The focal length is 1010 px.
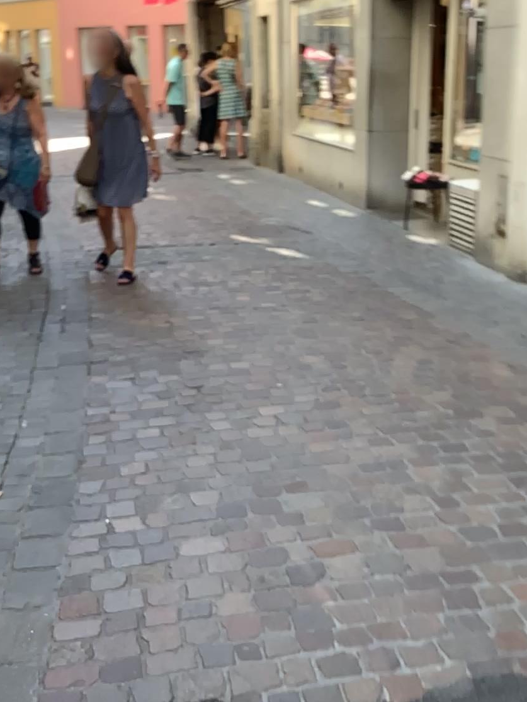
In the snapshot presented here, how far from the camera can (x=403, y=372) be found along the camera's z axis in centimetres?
466

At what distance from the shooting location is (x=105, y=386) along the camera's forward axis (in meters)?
4.57

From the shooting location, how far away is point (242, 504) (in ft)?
10.8

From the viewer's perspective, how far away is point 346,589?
2.75 metres

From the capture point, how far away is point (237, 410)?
13.8 ft

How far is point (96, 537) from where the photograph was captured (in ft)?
10.2

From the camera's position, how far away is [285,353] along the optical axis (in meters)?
4.98

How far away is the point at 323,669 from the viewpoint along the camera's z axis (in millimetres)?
2403
